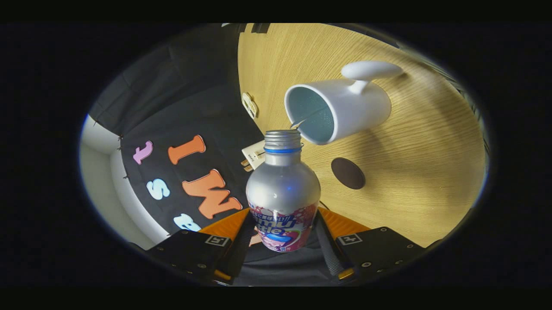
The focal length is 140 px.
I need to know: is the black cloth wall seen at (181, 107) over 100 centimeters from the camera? Nope.
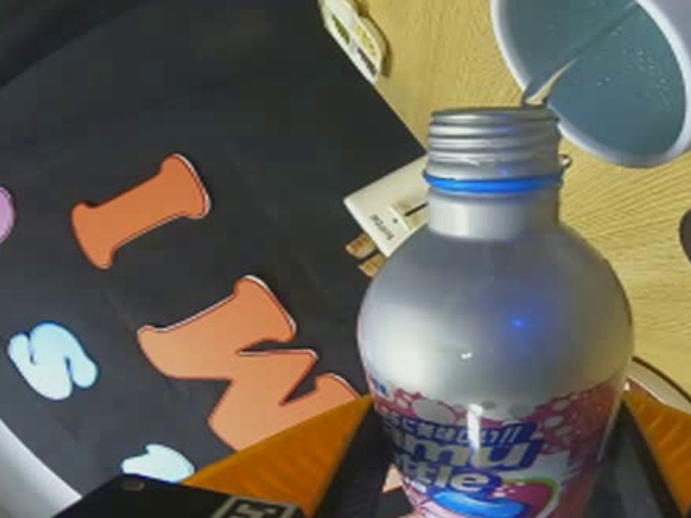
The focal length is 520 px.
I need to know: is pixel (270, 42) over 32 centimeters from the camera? Yep.
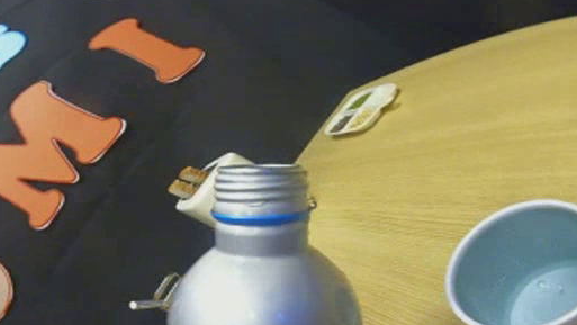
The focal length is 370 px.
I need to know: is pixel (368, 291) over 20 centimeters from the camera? Yep.
